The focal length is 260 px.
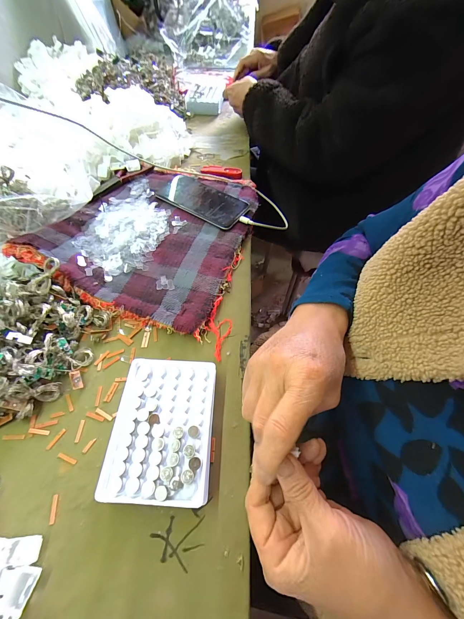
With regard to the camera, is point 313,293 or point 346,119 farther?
point 346,119

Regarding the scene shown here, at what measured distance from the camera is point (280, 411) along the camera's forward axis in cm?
17.0

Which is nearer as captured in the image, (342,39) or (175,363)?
(175,363)

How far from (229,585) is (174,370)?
18.4 cm

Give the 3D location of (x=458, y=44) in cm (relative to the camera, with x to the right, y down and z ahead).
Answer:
(36.0, -42.1, 41.2)

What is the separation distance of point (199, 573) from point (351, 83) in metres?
0.69

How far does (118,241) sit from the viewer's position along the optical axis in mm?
396

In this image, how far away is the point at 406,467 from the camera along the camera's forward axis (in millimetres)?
209

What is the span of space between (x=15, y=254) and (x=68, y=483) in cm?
28.4

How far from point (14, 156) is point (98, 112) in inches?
7.98

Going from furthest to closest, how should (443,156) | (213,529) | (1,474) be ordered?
(443,156) > (1,474) > (213,529)

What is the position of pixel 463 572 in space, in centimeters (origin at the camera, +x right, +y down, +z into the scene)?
(13.8, 15.6, 15.4)

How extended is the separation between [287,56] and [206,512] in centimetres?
87.3

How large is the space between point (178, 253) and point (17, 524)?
34.0cm

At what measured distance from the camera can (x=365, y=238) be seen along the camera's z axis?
1.089ft

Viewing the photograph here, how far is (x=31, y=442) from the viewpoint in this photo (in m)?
0.27

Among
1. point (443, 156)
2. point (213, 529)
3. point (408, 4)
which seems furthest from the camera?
point (443, 156)

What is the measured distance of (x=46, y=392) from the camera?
0.29m

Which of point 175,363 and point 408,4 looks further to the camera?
point 408,4

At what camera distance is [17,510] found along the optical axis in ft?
0.78

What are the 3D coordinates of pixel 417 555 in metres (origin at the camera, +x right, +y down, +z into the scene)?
(0.131, 0.173, 0.182)

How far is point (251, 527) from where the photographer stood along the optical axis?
190 mm

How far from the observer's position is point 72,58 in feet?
2.70
